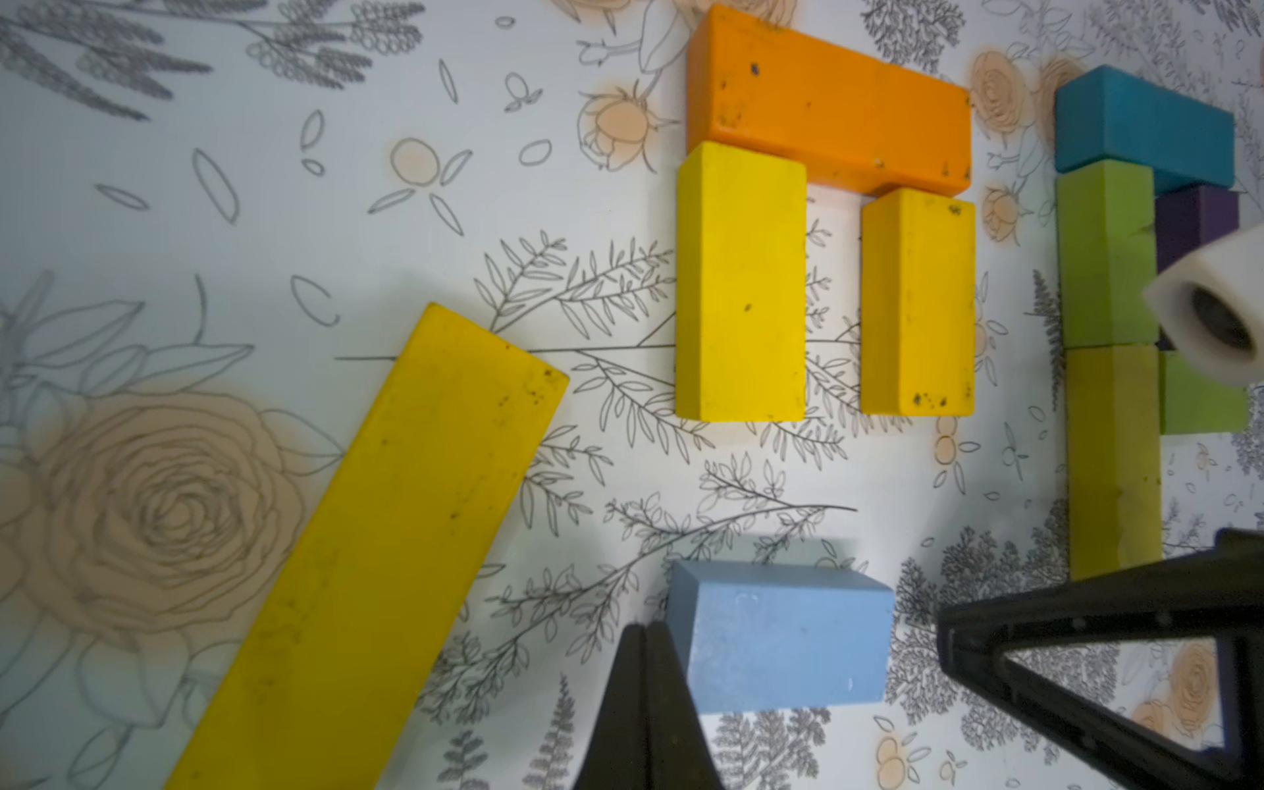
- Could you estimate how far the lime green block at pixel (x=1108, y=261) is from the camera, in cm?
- Approximately 15.3 cm.
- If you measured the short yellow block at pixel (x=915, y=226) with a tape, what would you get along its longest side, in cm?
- It's 5.8 cm long.
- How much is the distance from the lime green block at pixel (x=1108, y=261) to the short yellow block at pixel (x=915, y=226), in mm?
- Around 91 mm.
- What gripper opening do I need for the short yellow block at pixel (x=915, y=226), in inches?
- Around 1.2 in, I'd say.
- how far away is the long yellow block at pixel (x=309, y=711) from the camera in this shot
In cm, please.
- Somewhere near 7.5 cm.
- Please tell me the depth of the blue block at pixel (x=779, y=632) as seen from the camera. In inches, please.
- I'd estimate 4.3 in.
